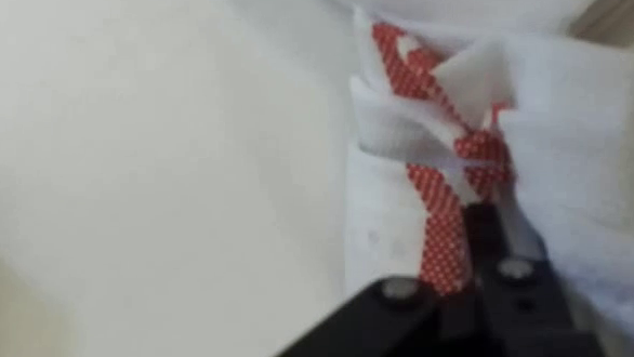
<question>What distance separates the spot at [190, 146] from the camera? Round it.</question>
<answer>24 cm or so.</answer>
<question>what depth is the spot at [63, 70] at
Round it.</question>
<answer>26 cm, roughly.</answer>
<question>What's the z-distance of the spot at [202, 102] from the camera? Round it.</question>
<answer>Estimated at 24 cm.</answer>
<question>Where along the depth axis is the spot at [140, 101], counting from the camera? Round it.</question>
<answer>Looks like 25 cm.</answer>
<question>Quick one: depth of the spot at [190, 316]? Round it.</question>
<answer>Somewhere near 25 cm.</answer>
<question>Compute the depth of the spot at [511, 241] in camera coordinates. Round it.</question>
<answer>Roughly 15 cm.</answer>
